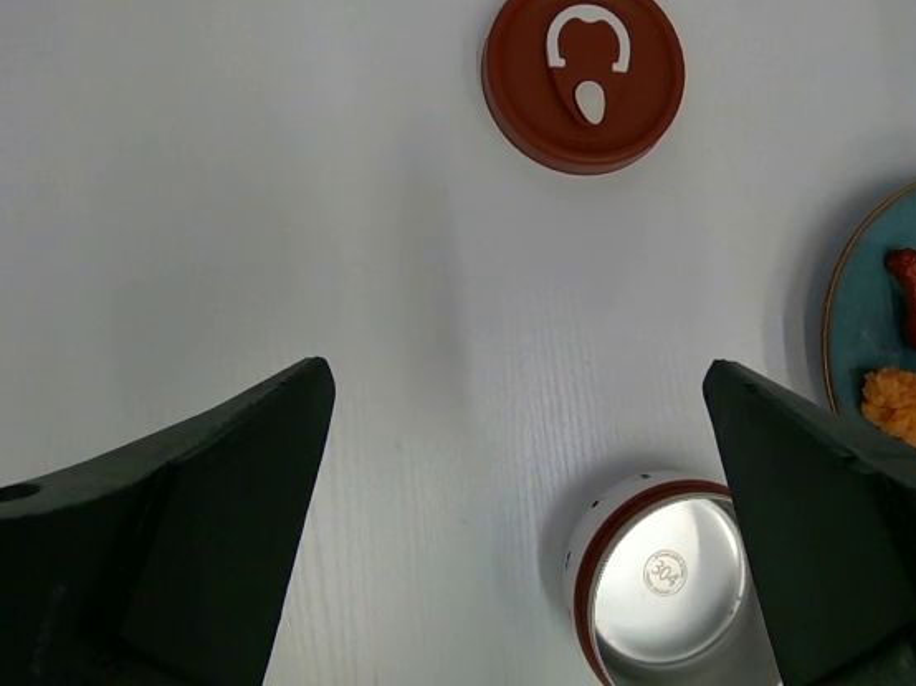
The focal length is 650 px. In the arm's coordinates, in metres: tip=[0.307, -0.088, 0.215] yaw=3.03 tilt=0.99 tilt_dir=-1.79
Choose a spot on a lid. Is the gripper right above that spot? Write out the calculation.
Lid: at (582, 61)
Spot straight below the gripper: (463, 372)
Error right in the image ≈ 0.060 m
Error up in the image ≈ 0.172 m
Image right, in the arm's axes = (cos(yaw), sin(yaw)) = (cos(3.03), sin(3.03)) = (-0.994, 0.111)
Image up, in the arm's axes = (-sin(yaw), cos(yaw)) = (-0.111, -0.994)
Move = error right × image right + error up × image up = 0.060 × (-0.994, 0.111) + 0.172 × (-0.111, -0.994) = (-0.079, -0.164) m
New position = tip + move = (0.307, -0.088) + (-0.079, -0.164) = (0.228, -0.252) m
Distance to move = √((-0.079)² + (-0.164)²) = 0.182 m
Lined up (within 0.02 m)? 0.182 ≥ 0.02, so no
